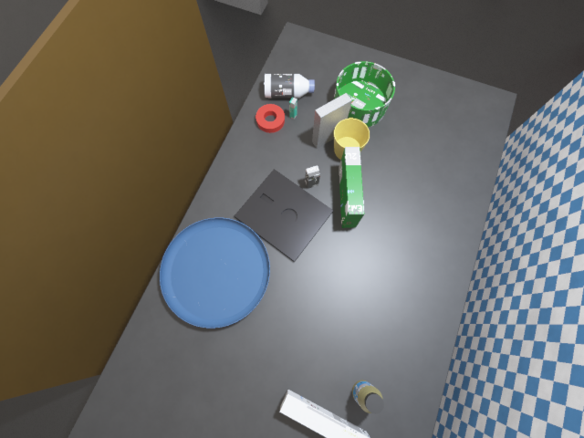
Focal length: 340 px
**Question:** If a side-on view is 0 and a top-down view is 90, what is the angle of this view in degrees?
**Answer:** 73

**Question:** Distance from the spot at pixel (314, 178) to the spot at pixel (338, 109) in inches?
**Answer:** 6.1

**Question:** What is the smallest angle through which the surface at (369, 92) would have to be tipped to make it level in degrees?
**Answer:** 0

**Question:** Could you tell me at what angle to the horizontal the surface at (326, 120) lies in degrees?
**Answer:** 89

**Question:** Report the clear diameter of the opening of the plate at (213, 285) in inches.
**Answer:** 9.0

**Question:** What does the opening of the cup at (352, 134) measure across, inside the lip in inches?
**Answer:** 3.0

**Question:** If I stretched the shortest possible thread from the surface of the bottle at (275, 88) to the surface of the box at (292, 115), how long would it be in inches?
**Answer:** 1.2

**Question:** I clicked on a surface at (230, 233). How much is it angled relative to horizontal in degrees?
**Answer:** 2

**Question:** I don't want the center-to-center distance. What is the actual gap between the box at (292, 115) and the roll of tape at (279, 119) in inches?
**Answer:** 0.5

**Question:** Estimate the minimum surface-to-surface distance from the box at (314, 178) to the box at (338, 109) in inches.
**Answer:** 3.0

